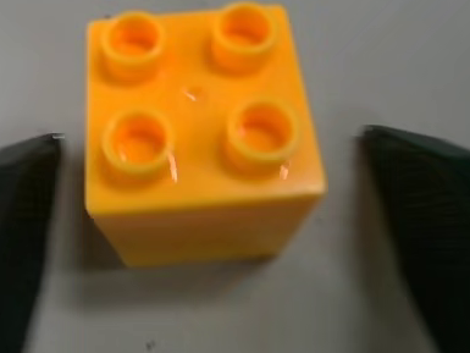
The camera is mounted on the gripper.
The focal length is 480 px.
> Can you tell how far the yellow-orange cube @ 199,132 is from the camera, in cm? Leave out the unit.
7.5
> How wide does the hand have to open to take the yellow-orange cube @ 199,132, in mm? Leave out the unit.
36
